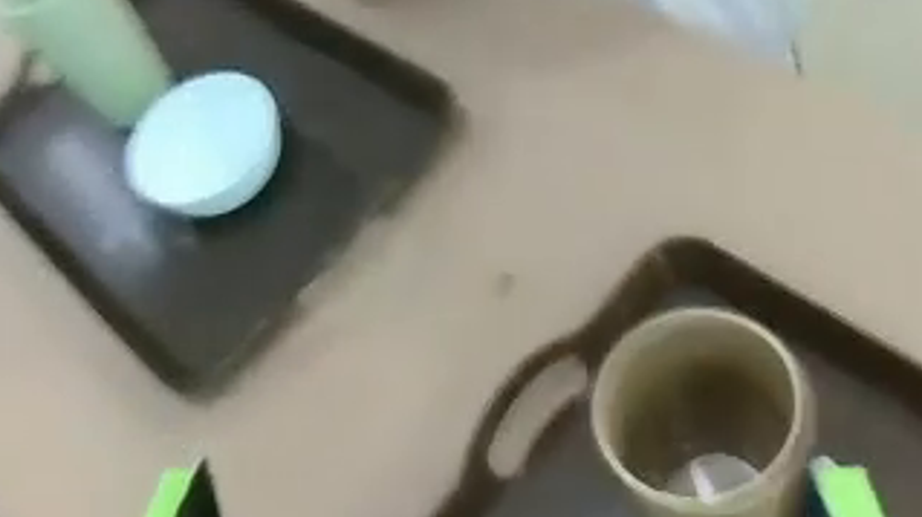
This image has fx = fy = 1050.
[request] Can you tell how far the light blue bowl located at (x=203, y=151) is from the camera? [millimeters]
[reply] 782 mm, roughly.
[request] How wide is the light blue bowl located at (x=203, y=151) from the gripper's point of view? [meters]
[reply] Around 0.124 m across.
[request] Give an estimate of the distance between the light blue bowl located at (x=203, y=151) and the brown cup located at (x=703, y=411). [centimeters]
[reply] Estimated: 43.1 cm.
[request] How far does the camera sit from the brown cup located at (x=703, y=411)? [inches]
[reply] It's 21.2 in away.
